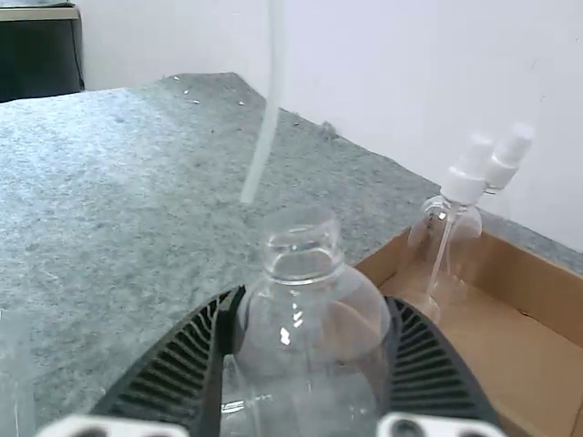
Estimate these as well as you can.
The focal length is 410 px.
the cardboard box at [519, 319]–the spot at pixel [140, 184] distance: 37.1 cm
measured depth of the cardboard box at [519, 319]: 33.1 cm
camera-to-spot at pixel [366, 355] distance: 10.4 cm
real distance the spot at pixel [288, 82] to the spot at pixel [15, 406]: 55.0 cm
